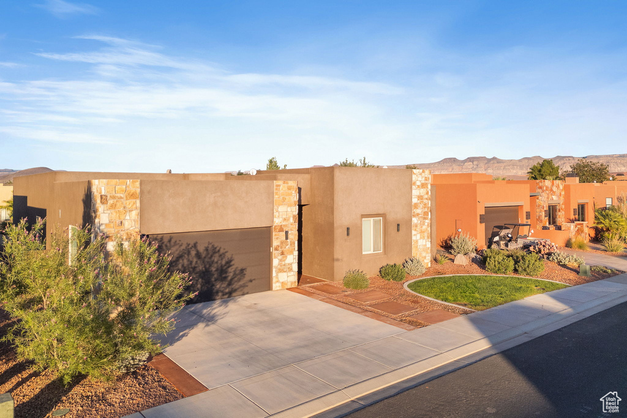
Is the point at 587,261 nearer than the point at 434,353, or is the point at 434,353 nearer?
the point at 434,353

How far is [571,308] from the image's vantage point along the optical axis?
12.0 metres

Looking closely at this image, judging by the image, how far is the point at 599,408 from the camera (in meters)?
6.43

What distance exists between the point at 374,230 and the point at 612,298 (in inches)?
306

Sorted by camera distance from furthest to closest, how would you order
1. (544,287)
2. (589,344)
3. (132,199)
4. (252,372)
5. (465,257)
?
(465,257) → (544,287) → (132,199) → (589,344) → (252,372)

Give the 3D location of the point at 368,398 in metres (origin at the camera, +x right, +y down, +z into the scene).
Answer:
(0.87, 3.02, 6.87)

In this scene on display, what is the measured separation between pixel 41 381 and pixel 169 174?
14.1 metres

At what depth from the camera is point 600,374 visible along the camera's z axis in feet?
25.1

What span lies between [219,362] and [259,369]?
0.86 meters

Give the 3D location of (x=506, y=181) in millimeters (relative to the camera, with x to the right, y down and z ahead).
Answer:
(13442, -1917, 29969)

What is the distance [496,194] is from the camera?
23.2 meters

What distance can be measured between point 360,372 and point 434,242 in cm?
1294

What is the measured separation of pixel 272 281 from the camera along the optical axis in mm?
13758

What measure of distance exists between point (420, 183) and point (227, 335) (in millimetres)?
10973

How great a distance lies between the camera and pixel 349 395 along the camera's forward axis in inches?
272

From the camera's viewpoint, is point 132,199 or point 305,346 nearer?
point 305,346

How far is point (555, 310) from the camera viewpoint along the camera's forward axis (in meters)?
11.8

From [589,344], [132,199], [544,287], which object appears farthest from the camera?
[544,287]

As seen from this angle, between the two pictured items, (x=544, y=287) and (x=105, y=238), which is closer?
(x=105, y=238)

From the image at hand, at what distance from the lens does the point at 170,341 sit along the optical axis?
918 centimetres

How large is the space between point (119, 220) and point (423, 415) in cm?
838

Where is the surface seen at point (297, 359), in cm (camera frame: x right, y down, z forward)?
(-31, 291, 833)

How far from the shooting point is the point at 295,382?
7316 mm
